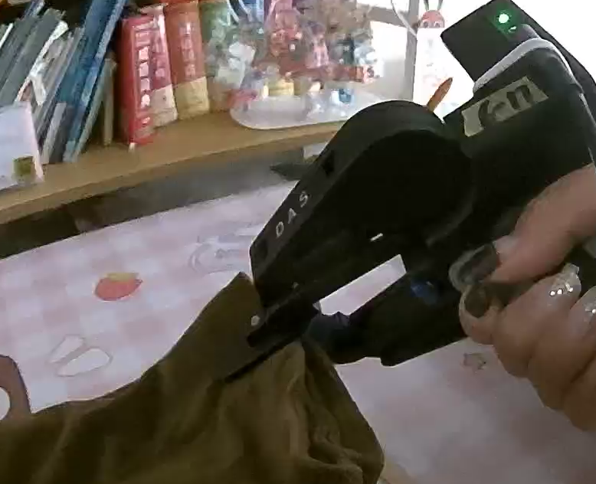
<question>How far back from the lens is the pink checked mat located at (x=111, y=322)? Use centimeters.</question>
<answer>The depth is 39 centimetres.</answer>
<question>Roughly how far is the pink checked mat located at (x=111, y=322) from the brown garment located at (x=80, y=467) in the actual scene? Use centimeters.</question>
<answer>Somewhere around 16 centimetres.</answer>
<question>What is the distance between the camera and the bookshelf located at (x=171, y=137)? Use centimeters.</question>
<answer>62 centimetres.</answer>
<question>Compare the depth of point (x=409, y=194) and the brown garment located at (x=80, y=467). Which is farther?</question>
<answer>The brown garment located at (x=80, y=467) is deeper.</answer>
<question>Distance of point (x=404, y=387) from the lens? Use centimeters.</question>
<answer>Maybe 33 centimetres.</answer>
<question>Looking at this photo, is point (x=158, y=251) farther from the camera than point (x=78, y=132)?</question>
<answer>nope</answer>
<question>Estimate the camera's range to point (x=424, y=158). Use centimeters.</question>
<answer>The depth is 19 centimetres.</answer>
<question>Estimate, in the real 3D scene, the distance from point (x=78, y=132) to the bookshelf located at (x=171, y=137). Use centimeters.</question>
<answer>The distance is about 10 centimetres.</answer>
